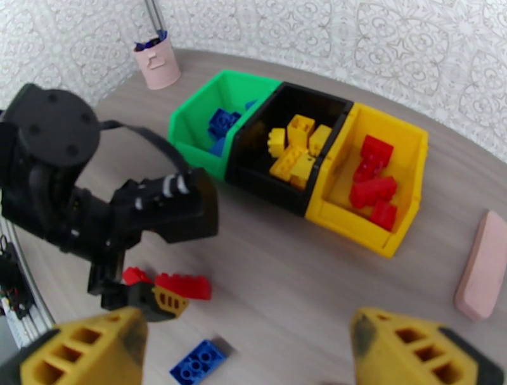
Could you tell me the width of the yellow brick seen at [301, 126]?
approx. 4cm
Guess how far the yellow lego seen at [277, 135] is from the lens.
approx. 39cm
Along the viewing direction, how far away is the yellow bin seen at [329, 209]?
approx. 30cm
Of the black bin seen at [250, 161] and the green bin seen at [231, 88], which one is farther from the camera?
the green bin
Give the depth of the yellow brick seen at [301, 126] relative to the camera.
approx. 39cm
